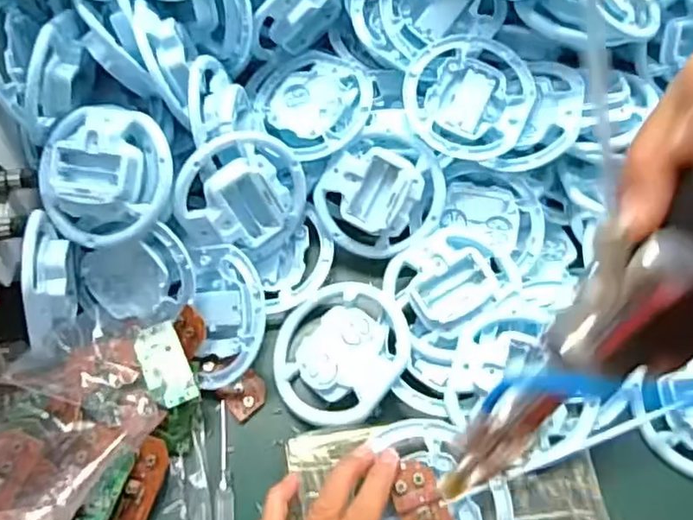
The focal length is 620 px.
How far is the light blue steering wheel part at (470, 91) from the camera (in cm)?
50.9
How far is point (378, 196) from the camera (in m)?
0.482
